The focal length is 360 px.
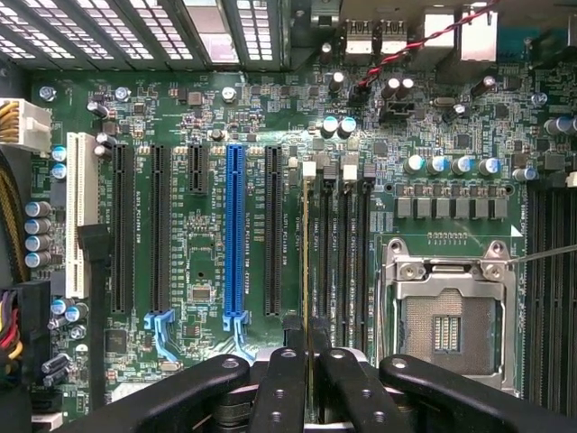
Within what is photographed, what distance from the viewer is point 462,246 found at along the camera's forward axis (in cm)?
19.4

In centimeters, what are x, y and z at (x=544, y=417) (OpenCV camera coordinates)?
(5.6, 4.3, 7.7)

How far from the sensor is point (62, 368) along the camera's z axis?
0.194 metres

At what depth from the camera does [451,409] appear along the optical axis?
8.7cm

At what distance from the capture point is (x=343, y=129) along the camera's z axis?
187 millimetres

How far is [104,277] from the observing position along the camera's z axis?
183 mm

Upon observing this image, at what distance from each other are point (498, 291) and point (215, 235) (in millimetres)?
156

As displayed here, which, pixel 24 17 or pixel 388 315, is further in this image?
pixel 388 315

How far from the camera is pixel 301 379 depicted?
9.3cm

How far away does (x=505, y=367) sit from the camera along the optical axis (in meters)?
0.192

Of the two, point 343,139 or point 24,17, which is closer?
point 24,17

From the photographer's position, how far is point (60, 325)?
0.187 metres

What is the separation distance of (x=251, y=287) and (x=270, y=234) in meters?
0.031

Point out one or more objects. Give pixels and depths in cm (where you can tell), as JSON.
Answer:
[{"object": "ram", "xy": [305, 271]}, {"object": "empty CPU socket", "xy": [449, 324], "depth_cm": 19.4}]

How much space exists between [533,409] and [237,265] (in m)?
0.135

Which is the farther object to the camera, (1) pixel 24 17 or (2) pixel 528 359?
(2) pixel 528 359

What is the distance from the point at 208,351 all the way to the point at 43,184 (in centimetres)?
13.0

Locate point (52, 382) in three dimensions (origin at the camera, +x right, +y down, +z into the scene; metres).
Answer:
(-0.125, 0.086, 0.187)
